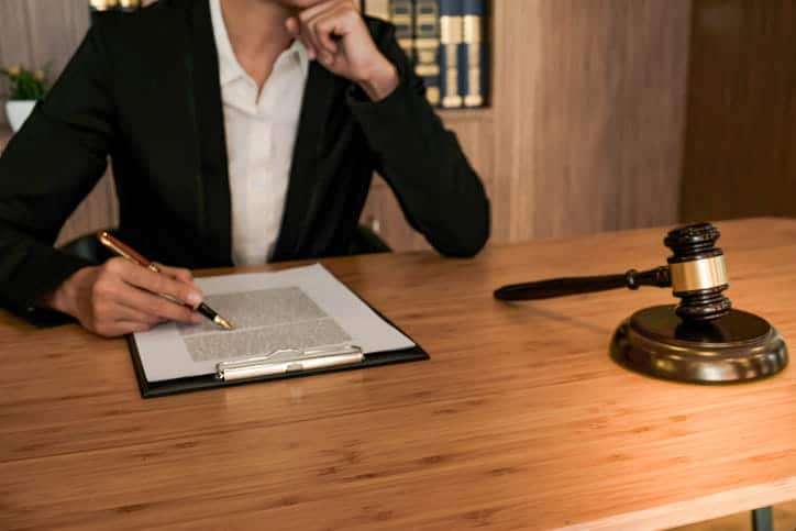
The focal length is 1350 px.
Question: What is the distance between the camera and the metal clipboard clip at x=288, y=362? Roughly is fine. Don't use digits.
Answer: thirty-nine inches

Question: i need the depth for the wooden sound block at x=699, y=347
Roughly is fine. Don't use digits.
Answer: thirty-eight inches

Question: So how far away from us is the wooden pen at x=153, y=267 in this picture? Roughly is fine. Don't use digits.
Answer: forty-four inches

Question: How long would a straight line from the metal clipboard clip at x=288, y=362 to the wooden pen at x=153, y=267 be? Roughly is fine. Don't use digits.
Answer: eight inches

